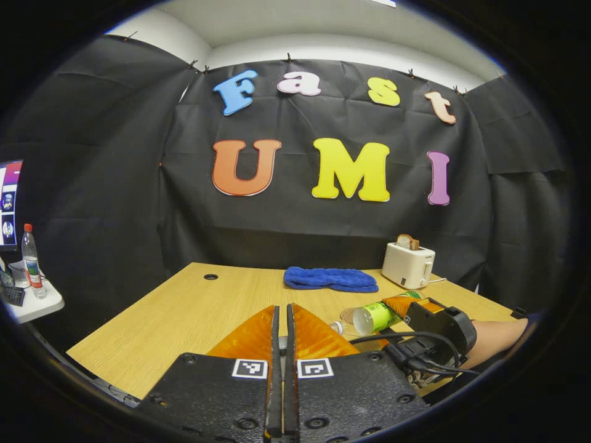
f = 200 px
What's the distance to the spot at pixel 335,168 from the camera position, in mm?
Roughly 792 mm from the viewpoint.

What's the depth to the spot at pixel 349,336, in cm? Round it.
That's 36 cm.

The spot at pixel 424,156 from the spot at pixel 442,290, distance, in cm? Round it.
Just about 68 cm.

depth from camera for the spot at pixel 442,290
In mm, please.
About 553 mm from the camera.

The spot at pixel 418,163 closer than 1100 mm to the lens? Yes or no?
yes

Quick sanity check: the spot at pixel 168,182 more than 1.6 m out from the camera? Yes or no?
no

